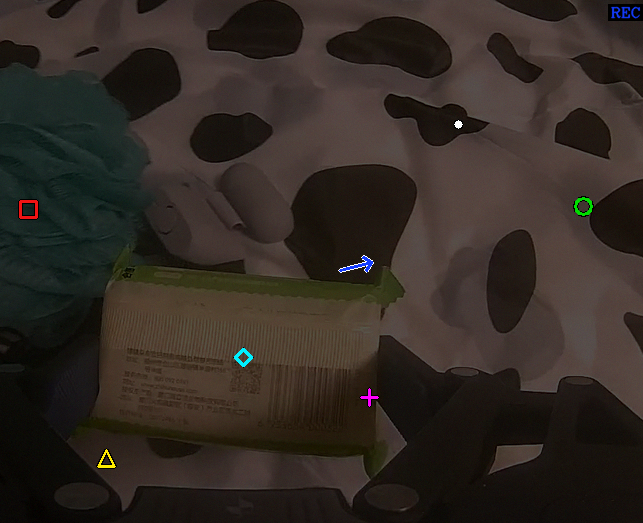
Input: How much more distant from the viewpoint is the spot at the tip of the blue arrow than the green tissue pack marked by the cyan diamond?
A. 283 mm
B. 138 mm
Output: B
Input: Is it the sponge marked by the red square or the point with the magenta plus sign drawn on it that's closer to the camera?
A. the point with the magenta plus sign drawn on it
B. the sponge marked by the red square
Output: A
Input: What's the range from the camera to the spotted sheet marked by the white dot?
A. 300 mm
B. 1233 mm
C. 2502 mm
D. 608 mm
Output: A
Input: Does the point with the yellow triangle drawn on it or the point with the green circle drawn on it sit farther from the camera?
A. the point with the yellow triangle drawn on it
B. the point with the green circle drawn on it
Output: B
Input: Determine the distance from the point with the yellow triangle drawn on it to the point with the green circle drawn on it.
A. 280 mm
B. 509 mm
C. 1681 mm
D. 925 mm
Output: A
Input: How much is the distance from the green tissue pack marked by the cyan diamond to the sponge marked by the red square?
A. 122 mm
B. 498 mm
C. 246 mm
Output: A
